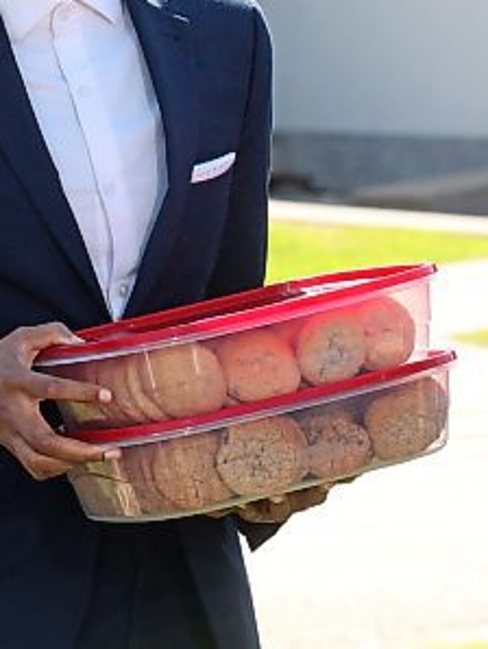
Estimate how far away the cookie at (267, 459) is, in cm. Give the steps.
Endpoints: (216, 458), (308, 458)
Physical size: about 11.8 cm
Size in pixels = 308 - 216 = 92 px
Focal length: about 2430 px
Depth = focal length * physical size / size in pixels = 2430 * 11.8 / 92 = 311.7 cm
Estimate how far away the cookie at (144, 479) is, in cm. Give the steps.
Endpoints: (156, 442), (156, 518)
Physical size: about 9.8 cm
Size in pixels = 518 - 442 = 76 px
Depth = focal length * physical size / size in pixels = 2430 * 9.8 / 76 = 313.3 cm
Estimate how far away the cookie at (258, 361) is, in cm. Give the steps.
Endpoints: (224, 374), (294, 353)
Physical size: about 9.3 cm
Size in pixels = sqrt((294 - 224)^2 + (374 - 353)^2) = 73 px
Depth = focal length * physical size / size in pixels = 2430 * 9.3 / 73 = 309.6 cm
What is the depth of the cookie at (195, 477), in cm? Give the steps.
Endpoints: (183, 438), (199, 509)
Physical size: about 9.3 cm
Size in pixels = sqrt((199 - 183)^2 + (509 - 438)^2) = 73 px
Depth = focal length * physical size / size in pixels = 2430 * 9.3 / 73 = 309.6 cm
